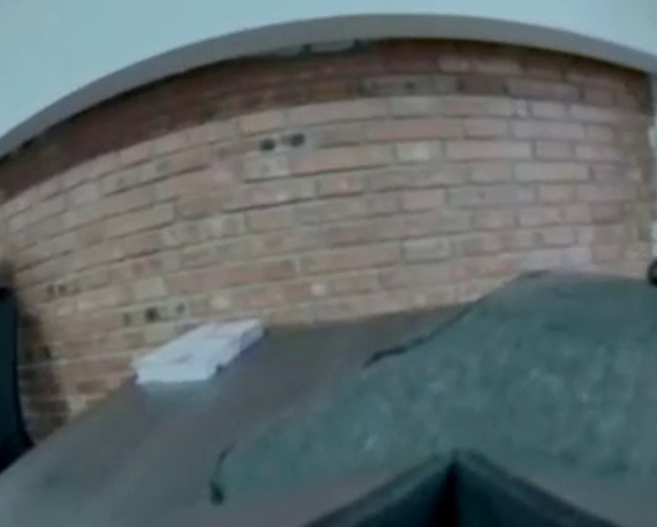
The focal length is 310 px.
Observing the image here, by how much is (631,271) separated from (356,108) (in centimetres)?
89.1

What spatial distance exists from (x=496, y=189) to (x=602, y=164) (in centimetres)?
34.2

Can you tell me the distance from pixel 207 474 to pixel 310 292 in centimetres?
51.3

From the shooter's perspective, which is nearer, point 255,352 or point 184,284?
point 255,352

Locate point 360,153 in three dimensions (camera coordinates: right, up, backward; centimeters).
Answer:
(6.5, 25.6, -72.6)

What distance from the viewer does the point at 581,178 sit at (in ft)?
2.069

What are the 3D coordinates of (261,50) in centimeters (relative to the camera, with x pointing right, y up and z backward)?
(-18.5, 49.2, -70.3)

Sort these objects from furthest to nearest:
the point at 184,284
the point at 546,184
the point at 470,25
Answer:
the point at 184,284, the point at 546,184, the point at 470,25

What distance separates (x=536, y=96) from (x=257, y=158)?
2.343ft

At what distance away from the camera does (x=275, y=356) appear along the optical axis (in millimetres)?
592

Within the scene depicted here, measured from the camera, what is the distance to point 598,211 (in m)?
0.626

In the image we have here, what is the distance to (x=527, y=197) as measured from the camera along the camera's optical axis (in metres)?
0.662

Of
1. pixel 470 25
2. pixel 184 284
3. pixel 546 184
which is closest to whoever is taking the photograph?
pixel 470 25

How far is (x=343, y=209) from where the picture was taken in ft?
2.428

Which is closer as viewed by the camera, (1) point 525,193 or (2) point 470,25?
(2) point 470,25

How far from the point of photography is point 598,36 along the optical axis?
48.0 centimetres

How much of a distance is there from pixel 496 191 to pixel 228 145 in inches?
25.95

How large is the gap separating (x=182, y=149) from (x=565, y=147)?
3.193 ft

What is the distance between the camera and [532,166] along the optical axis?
0.655 metres

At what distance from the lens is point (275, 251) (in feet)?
2.533

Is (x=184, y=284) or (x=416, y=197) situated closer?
(x=416, y=197)

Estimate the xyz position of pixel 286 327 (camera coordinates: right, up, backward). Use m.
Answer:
(-0.106, -0.153, -0.776)

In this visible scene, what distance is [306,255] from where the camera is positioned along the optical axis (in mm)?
761
